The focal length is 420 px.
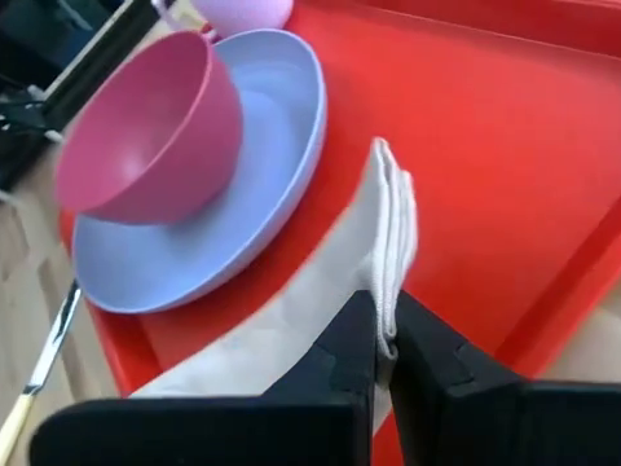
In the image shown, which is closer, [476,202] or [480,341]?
[480,341]

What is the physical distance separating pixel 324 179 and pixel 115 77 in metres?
0.18

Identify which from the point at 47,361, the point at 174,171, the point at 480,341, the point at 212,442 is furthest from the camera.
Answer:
the point at 47,361

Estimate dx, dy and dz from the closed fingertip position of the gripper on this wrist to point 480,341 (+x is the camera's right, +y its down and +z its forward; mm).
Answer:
(63, 32, 84)

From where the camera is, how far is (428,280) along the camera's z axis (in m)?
0.22

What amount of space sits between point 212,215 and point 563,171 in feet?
0.79

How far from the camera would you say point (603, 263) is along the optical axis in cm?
17.0

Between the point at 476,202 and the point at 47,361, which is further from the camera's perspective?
the point at 47,361

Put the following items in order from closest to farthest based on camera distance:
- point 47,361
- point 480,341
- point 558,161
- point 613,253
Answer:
point 613,253 → point 480,341 → point 558,161 → point 47,361

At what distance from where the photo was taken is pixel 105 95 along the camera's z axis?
331mm

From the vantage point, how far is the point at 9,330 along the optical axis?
1.406 feet

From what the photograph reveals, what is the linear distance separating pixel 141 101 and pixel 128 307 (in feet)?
0.54

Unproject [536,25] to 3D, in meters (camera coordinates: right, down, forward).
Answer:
(0.139, -0.128, 0.248)

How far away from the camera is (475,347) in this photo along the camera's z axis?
0.07 metres

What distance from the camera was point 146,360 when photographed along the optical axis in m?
0.29

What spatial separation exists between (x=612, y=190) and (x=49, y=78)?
100.7 centimetres

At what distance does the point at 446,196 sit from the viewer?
0.24 m

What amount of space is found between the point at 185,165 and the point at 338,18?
0.23 meters

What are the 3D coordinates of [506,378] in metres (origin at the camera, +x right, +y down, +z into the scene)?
(0.028, 0.021, 0.059)

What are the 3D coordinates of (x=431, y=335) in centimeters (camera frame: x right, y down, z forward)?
(2.2, 1.9, 7.4)

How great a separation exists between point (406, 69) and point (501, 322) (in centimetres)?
20.1

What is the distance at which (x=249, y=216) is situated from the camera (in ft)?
1.01

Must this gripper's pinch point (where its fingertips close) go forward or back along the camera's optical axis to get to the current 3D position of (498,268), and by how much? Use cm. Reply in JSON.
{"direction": "forward", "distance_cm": 9.5}

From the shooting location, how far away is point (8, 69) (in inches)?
32.13

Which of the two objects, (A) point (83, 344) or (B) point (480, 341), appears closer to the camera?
(B) point (480, 341)

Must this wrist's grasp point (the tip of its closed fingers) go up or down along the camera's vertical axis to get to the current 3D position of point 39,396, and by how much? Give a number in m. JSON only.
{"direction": "down", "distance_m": 0.115}

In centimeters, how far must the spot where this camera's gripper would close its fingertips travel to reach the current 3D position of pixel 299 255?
16.9
